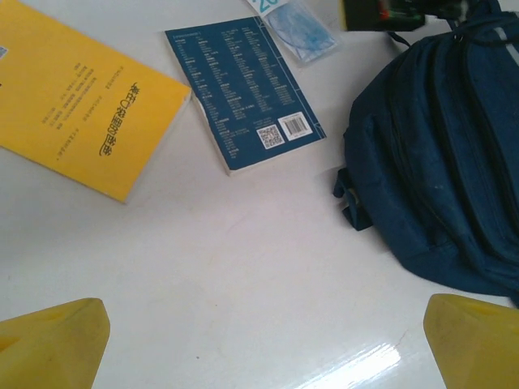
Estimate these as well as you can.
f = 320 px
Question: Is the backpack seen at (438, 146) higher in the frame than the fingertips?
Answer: Yes.

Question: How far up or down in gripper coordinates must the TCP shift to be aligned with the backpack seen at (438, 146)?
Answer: 1.0 inches down.

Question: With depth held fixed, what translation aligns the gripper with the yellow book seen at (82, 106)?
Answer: 7.3 inches to the left / 0.3 inches up.

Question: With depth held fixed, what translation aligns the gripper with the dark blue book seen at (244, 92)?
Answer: 0.9 inches to the left / 0.4 inches up.

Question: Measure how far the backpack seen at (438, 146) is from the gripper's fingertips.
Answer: 11.3 inches.

